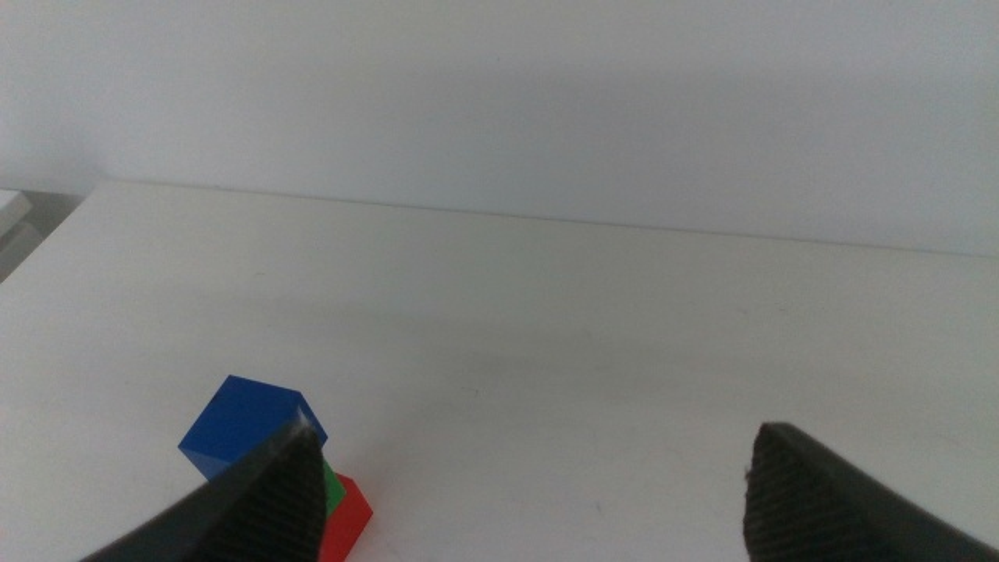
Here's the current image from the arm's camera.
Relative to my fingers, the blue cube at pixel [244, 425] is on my left.
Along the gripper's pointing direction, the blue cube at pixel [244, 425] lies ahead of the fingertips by 0.240 m.
